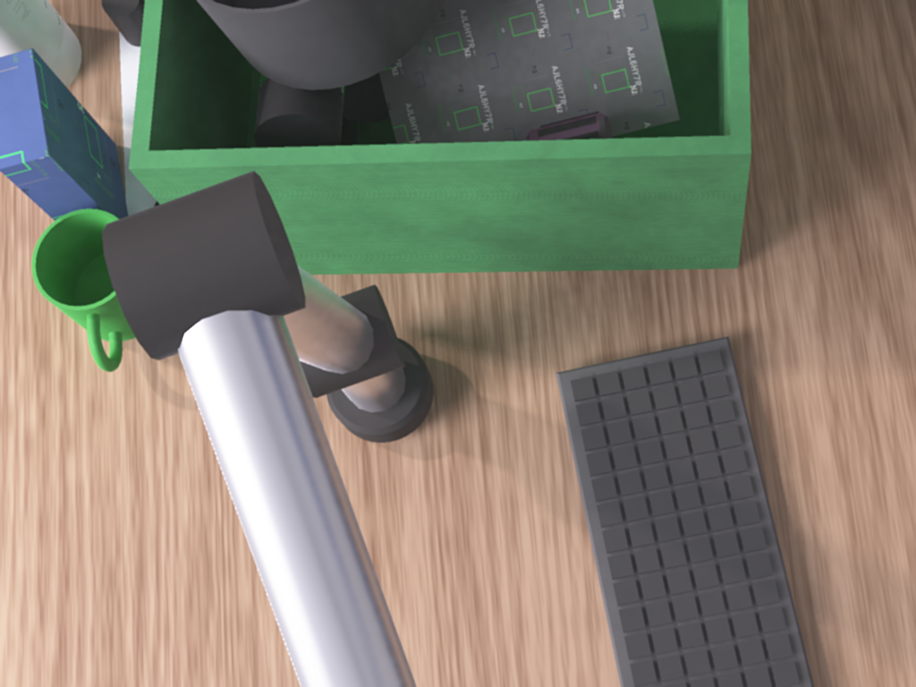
In this image, the depth of the mug at pixel (x=82, y=281) is roughly one hundred twenty-three centimetres.
The box at pixel (x=55, y=142) has a depth from the camera of one hundred nine centimetres.
The cylinder at pixel (x=126, y=18) has a depth from the camera of one hundred twenty-four centimetres.
Pixel (x=584, y=463) and pixel (x=303, y=264) are twenty-six centimetres apart.
Pixel (x=105, y=22) is more remote from the camera than pixel (x=564, y=126) by twenty-two centimetres.
Pixel (x=584, y=463) has a depth from the camera of one hundred twelve centimetres.
In this image, the depth of pixel (x=303, y=264) is roughly one hundred eighteen centimetres.
Pixel (x=120, y=442) is at a depth of one hundred nineteen centimetres.
